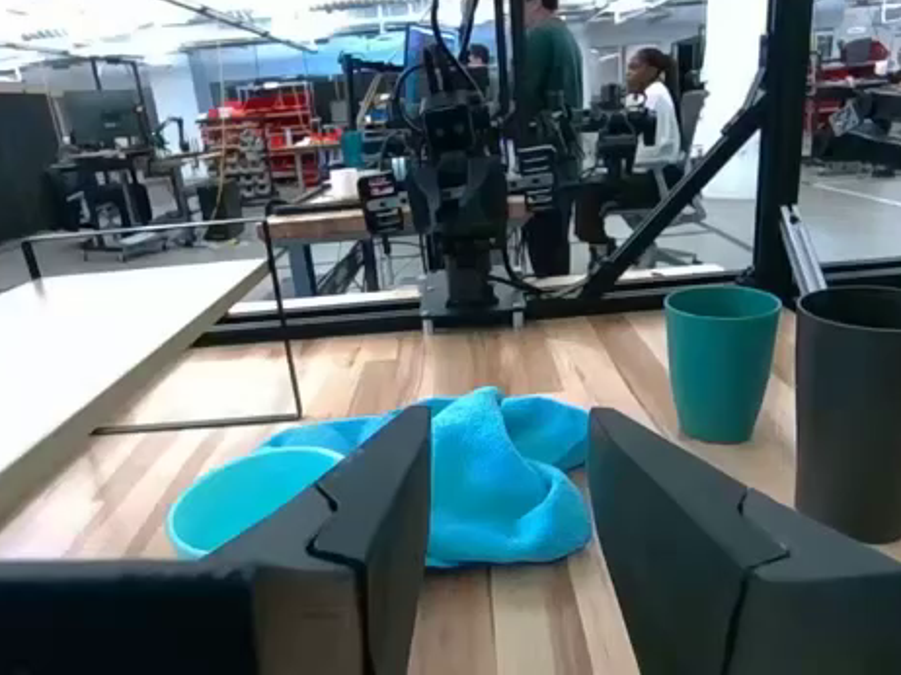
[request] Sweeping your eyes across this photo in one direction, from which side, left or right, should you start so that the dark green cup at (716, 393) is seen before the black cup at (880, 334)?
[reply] left
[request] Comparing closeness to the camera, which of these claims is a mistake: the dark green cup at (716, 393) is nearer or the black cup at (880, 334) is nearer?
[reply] the dark green cup is nearer
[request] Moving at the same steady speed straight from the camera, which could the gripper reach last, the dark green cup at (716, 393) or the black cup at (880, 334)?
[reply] the dark green cup
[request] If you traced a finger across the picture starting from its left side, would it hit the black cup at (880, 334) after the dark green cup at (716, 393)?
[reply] yes
